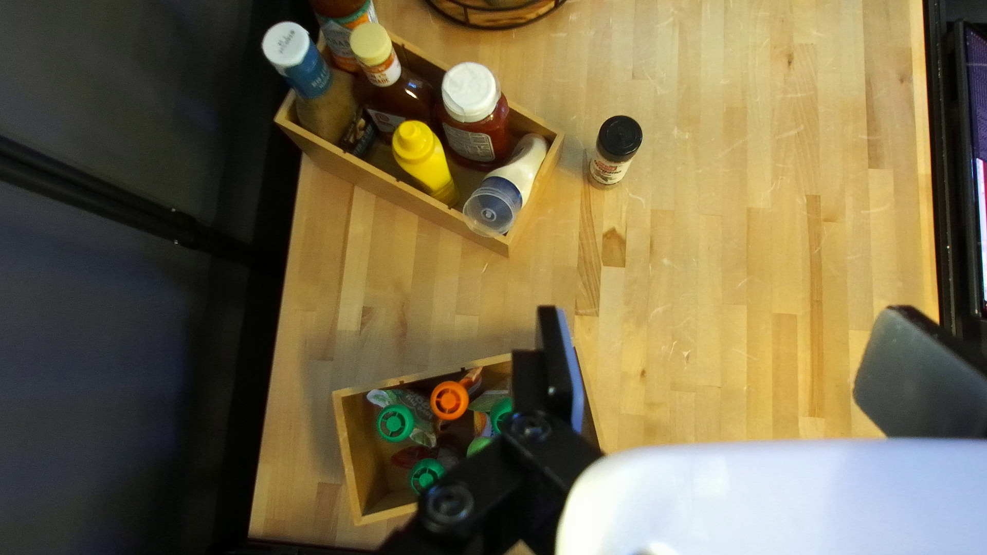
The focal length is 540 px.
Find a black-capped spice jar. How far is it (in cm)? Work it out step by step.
Pixel: (618, 137)
Edge pixels: (596, 142), (632, 158)
Span in the image = √((632 − 596)² + (158 − 142)²) = 39 px
True span ≈ 4.0 cm
Depth = focal length × true span / span in the image = 540 × 4.0 / 39 = 55.4 cm
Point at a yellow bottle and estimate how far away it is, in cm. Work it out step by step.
Pixel: (419, 154)
Edge pixels: (412, 176), (443, 151)
Span in the image = √((443 − 412)² + (176 − 151)²) = 40 px
True span ≈ 3.9 cm
Depth = focal length × true span / span in the image = 540 × 3.9 / 40 = 52.6 cm
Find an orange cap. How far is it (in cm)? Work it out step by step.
Pixel: (450, 398)
Edge pixels: (446, 381), (452, 419)
Span in the image = √((452 − 446)² + (419 − 381)²) = 38 px
True span ≈ 3.2 cm
Depth = focal length × true span / span in the image = 540 × 3.2 / 38 = 45.5 cm
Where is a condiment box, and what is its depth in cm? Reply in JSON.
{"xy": [375, 174], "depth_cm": 57.2}
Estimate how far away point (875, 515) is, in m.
0.070
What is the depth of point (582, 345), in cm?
62.8
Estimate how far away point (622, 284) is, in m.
0.637
